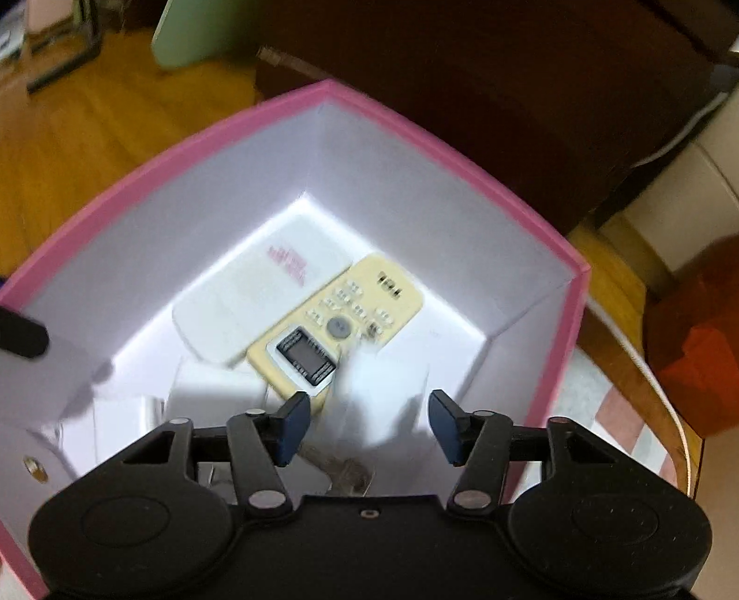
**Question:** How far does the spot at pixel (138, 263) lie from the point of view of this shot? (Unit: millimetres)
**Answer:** 164 mm.

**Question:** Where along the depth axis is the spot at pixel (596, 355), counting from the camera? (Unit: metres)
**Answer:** 0.271 m.

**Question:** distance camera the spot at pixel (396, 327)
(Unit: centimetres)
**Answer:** 23.2 cm.

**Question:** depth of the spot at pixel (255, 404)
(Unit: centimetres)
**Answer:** 17.3 cm.

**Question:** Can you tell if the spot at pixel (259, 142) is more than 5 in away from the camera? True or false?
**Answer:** True.

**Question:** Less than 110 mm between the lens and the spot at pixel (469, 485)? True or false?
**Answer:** True.

